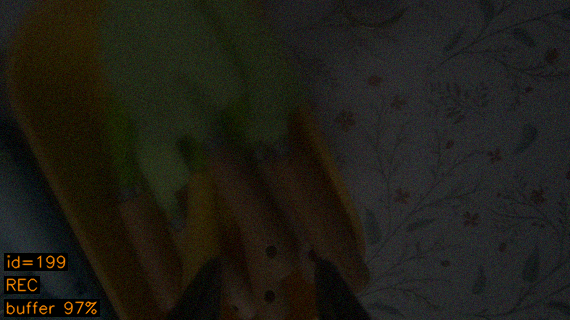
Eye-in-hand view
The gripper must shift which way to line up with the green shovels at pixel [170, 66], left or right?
left

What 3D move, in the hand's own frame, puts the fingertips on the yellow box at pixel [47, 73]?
left: 15.5 cm, up: 4.9 cm, forward: 10.3 cm

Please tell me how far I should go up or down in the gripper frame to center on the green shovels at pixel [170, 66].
up: 5.4 cm

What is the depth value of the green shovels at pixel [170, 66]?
16.2 cm

